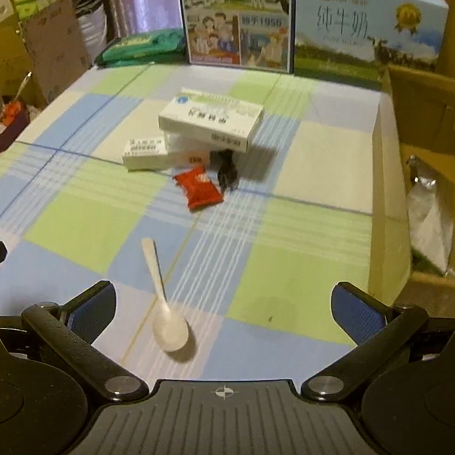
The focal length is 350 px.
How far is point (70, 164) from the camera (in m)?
0.510
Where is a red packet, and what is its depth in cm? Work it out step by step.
Pixel: (200, 189)
Edge pixels: (186, 194), (211, 182)
Apparent size = sqrt((211 - 186)^2 + (194 - 182)^2) = 28 px
True size: about 3.6 cm
Distance = focal length * true size / apparent size = 350 * 3.6 / 28 = 45.0 cm
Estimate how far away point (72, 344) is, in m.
0.067
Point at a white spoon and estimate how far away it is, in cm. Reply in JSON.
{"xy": [169, 323], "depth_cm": 32.3}
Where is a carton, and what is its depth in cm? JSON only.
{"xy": [357, 24], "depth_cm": 51.8}
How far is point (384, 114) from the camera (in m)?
0.388
